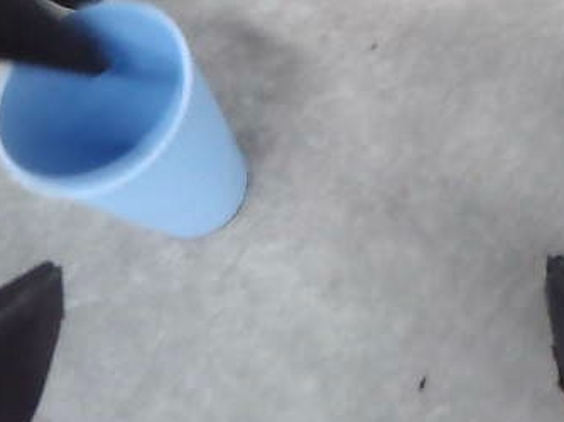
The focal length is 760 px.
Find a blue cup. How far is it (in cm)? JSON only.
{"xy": [97, 122], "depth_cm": 32.8}
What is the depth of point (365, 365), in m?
0.328
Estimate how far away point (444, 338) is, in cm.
32.5
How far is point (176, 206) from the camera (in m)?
0.314
